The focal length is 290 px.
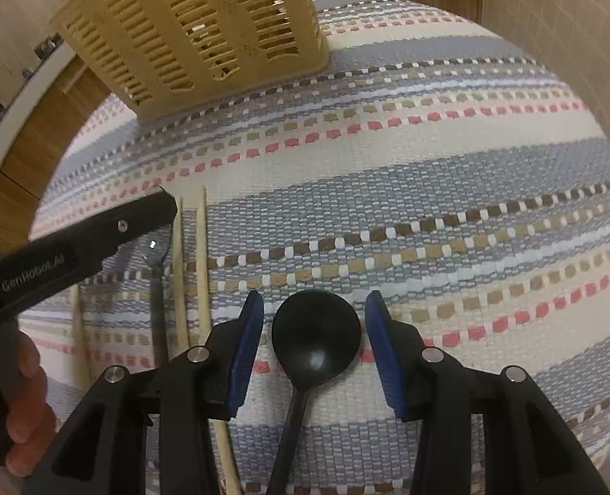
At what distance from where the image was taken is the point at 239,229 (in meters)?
0.160

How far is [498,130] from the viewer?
14.0 cm

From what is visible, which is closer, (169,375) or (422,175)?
(169,375)

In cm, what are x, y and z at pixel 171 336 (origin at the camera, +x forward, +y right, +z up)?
(14.8, -7.6, -5.2)

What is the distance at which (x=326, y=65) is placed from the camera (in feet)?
0.615

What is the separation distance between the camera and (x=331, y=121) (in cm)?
17.0

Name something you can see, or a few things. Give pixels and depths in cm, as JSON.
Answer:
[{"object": "chopsticks", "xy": [200, 264], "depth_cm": 15.6}, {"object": "black spoon", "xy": [316, 339], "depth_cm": 11.0}]

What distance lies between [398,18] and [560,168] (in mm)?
197

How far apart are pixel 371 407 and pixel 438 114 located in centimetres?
16.9

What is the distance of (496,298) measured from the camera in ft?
0.374

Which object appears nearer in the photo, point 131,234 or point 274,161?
point 131,234

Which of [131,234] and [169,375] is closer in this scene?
[169,375]

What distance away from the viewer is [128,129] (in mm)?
232

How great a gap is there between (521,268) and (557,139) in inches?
4.00

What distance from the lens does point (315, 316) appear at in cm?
11.4

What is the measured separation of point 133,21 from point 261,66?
10.4cm

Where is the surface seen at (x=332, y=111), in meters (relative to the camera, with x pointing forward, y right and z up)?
(0.172, 0.017, 0.088)

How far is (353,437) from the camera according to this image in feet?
0.363
